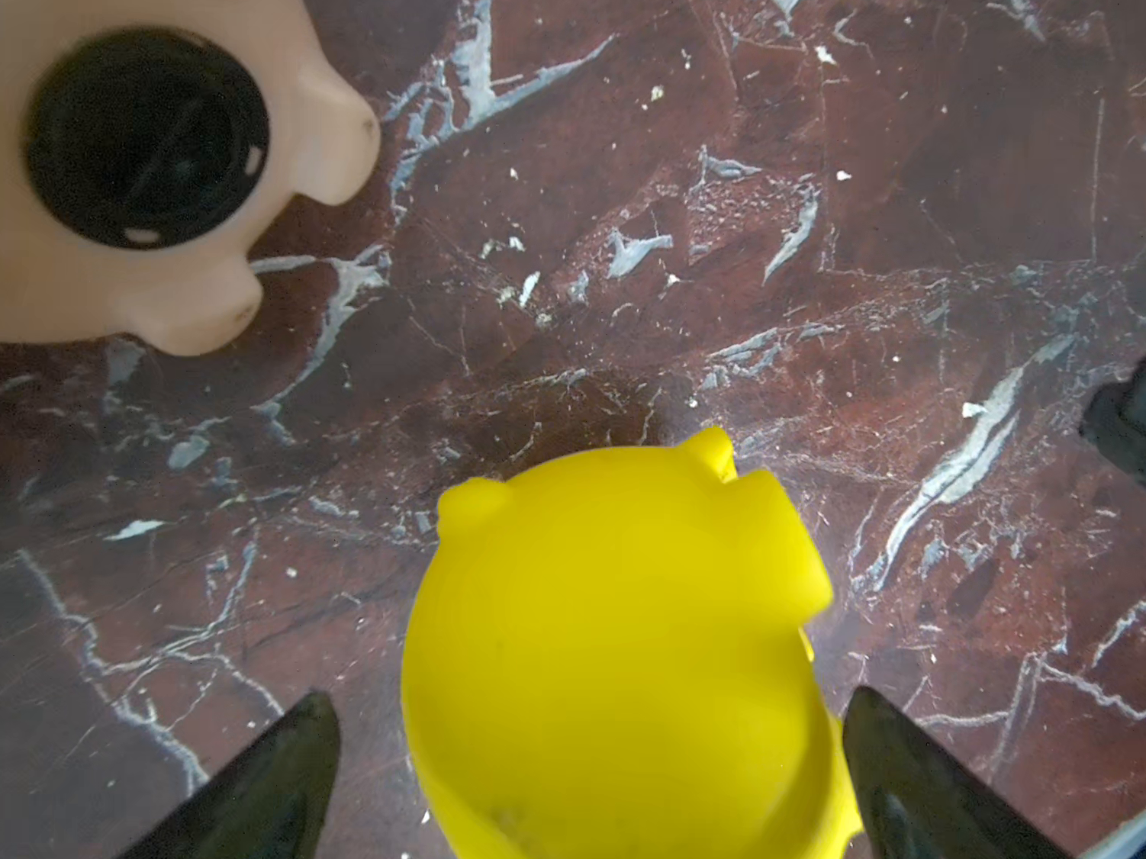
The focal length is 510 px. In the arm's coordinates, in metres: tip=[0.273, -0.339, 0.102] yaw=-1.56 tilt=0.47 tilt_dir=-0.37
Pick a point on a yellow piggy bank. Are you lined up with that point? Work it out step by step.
Yellow piggy bank: pixel (611, 621)
Going straight down, the gripper lands at: (588, 710)
Error right in the image: about 0.005 m
Error up in the image: about 0.015 m
Image right, in the arm's axes = (cos(yaw), sin(yaw)) = (cos(-1.56), sin(-1.56)) = (0.011, -1.000)
Image up, in the arm's axes = (-sin(yaw), cos(yaw)) = (1.000, 0.011)
Move = error right * image right + error up * image up = 0.005 * (0.011, -1.000) + 0.015 * (1.000, 0.011) = (0.015, -0.005) m
New position = tip + move = (0.273, -0.339) + (0.015, -0.005) = (0.288, -0.344) m
Distance to move = sqrt(0.015^2 + (-0.005)^2) = 0.016 m
Lined up (within 0.02 m)? 0.016 < 0.02, so yes
